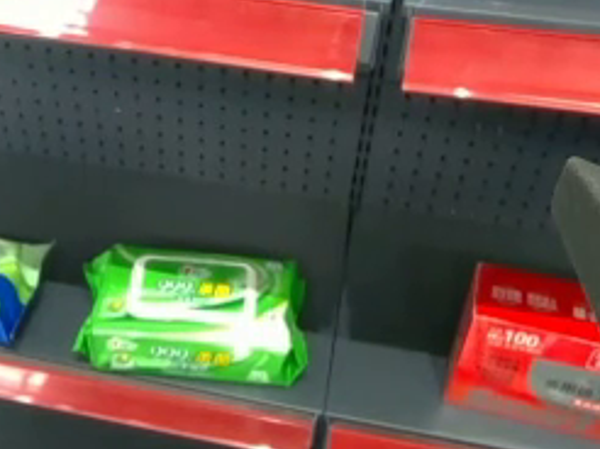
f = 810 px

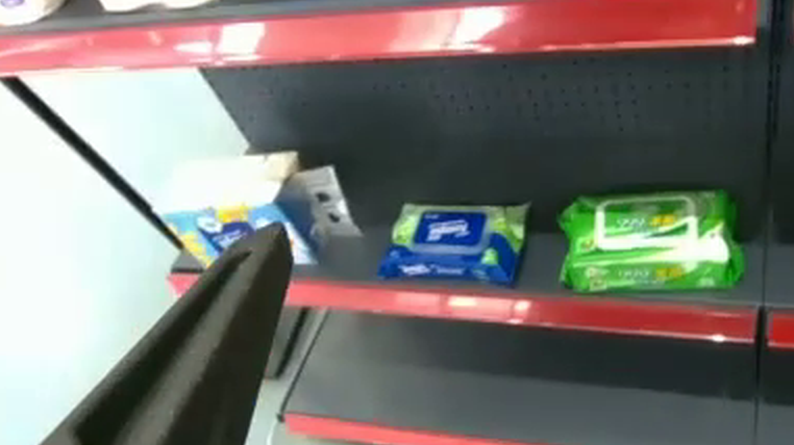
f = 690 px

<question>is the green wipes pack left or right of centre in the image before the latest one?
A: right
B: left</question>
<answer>B</answer>
